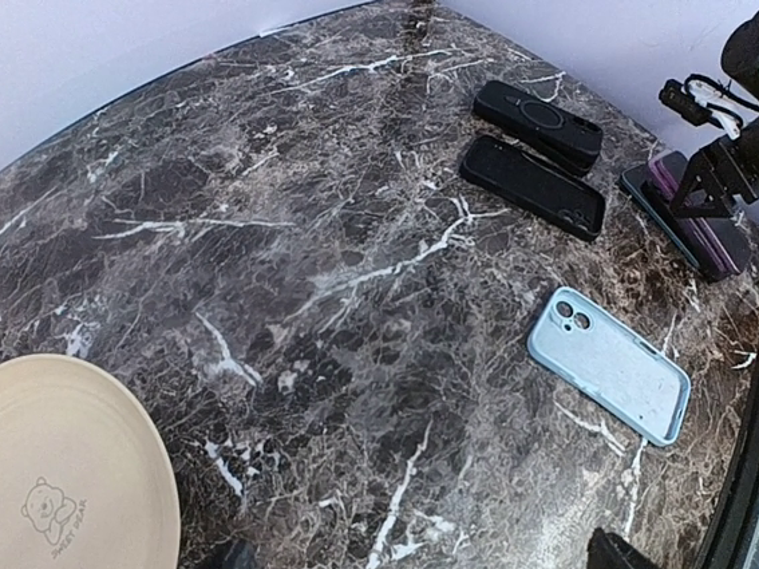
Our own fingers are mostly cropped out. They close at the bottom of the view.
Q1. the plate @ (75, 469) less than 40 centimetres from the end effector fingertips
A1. yes

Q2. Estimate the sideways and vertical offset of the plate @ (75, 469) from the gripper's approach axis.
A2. left 21.2 centimetres, then down 8.7 centimetres

